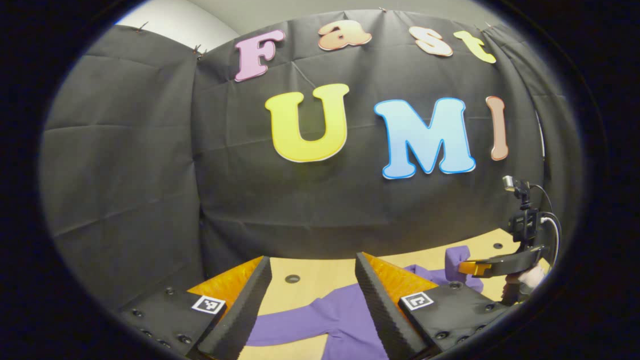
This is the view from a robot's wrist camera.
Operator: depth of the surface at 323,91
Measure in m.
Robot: roughly 0.712 metres
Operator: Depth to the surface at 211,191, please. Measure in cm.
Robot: roughly 90.7 centimetres
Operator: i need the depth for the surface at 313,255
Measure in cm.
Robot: roughly 81.0 centimetres
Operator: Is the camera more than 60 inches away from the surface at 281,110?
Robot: no
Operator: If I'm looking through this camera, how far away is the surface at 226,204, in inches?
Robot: roughly 35.0 inches
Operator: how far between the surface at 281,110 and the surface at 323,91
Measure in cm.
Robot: roughly 21.1 centimetres
